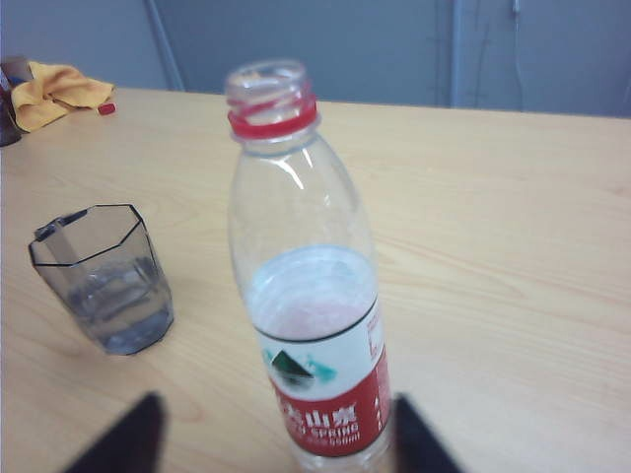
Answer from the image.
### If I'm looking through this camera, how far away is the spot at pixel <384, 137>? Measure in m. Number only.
0.636

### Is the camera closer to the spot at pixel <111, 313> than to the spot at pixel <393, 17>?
Yes.

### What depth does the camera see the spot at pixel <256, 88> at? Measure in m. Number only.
0.151

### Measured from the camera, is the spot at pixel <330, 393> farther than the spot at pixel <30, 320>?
No.

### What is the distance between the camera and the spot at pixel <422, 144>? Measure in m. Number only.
0.602

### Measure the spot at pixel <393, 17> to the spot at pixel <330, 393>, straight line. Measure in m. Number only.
1.877

